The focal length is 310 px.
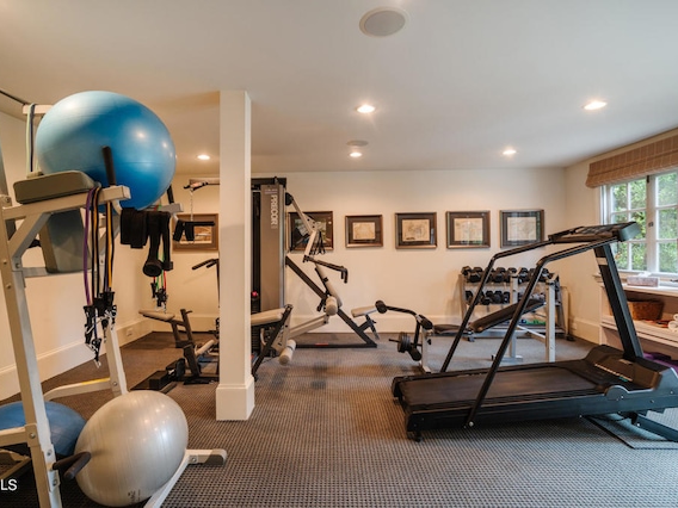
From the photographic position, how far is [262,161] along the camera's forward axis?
163 inches

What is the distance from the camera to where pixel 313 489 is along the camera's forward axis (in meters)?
1.60

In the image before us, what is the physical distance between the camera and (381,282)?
15.5 ft

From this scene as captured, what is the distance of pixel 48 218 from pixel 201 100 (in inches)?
60.1

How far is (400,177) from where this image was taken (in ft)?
15.4

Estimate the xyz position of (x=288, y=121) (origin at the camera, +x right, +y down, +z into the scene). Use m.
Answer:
(-0.46, -1.23, 2.84)

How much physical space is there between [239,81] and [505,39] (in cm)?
172

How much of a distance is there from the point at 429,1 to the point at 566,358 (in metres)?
3.76

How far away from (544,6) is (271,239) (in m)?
2.97

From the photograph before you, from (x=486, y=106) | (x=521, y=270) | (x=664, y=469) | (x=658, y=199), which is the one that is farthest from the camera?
(x=521, y=270)

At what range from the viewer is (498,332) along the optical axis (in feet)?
14.4

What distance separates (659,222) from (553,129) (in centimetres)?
170

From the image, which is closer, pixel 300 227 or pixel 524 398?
pixel 524 398

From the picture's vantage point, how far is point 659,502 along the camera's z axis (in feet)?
4.78

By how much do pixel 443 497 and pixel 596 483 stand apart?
2.79 feet

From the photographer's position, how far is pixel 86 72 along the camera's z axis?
207 centimetres

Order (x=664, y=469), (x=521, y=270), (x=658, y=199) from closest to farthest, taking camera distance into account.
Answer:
1. (x=664, y=469)
2. (x=658, y=199)
3. (x=521, y=270)

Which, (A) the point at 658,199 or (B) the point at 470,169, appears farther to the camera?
(B) the point at 470,169

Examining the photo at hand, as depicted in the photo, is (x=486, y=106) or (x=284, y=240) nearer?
(x=486, y=106)

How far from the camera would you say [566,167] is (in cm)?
446

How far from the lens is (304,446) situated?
77.4 inches

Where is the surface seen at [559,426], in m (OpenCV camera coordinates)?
(1.57, 1.23, 2.14)

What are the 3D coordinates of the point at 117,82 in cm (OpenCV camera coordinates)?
(-155, -120, 220)
